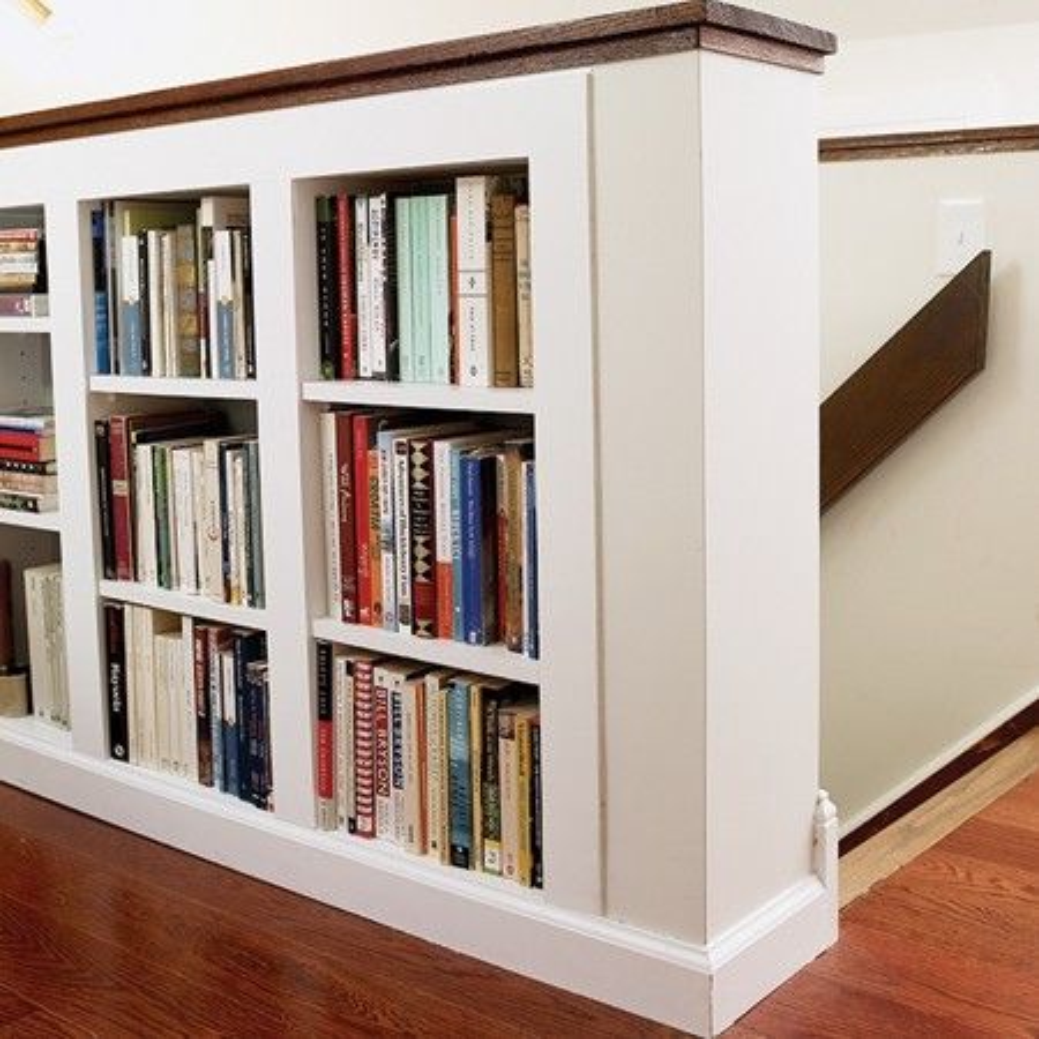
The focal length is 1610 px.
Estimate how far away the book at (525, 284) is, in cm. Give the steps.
Edge pixels: (523, 204), (526, 387)
Actual size ≈ 20.7 cm
Apparent size = √((526 − 523)² + (387 − 204)²) = 183 px
Distance from the camera = focal length × actual size ÷ apparent size = 1610 × 20.7 ÷ 183 = 182.1 cm
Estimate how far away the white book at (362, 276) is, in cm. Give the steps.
Edge pixels: (360, 194), (365, 379)
Actual size ≈ 22.6 cm
Apparent size = √((365 − 360)² + (379 − 194)²) = 185 px
Distance from the camera = focal length × actual size ÷ apparent size = 1610 × 22.6 ÷ 185 = 196.7 cm
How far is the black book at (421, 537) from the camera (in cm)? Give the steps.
Edge pixels: (421, 438), (424, 636)
Actual size ≈ 23.9 cm
Apparent size = √((424 − 421)² + (636 − 438)²) = 198 px
Distance from the camera = focal length × actual size ÷ apparent size = 1610 × 23.9 ÷ 198 = 194.3 cm
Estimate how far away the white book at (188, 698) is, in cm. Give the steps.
Edge pixels: (187, 617), (190, 779)
Actual size ≈ 23.0 cm
Apparent size = √((190 − 187)² + (779 − 617)²) = 162 px
Distance from the camera = focal length × actual size ÷ apparent size = 1610 × 23.0 ÷ 162 = 228.6 cm
